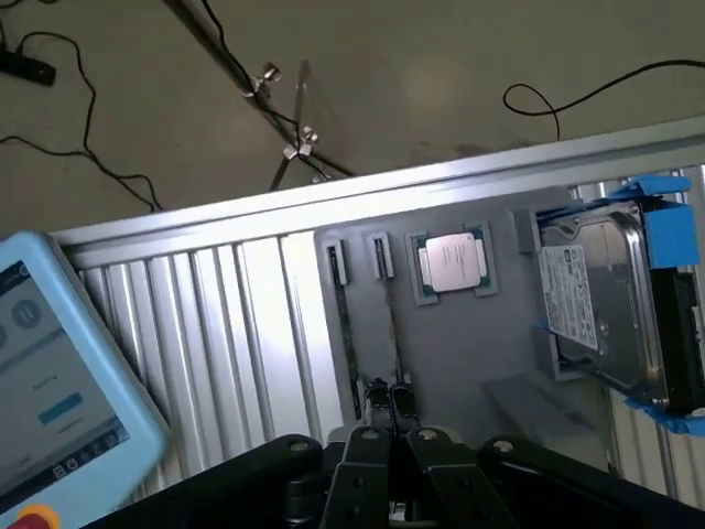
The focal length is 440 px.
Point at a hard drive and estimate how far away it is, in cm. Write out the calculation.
Pixel: (618, 313)
Endpoints: (609, 202), (630, 396)
Apparent size = sqrt((630 - 609)**2 + (396 - 202)**2) = 195 px
Real size ~ 10.0 cm
Distance = focal length * real size / apparent size = 440 * 10.0 / 195 = 22.6 cm
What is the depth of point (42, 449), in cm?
34.3
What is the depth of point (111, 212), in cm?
124.3
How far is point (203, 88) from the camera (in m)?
1.228
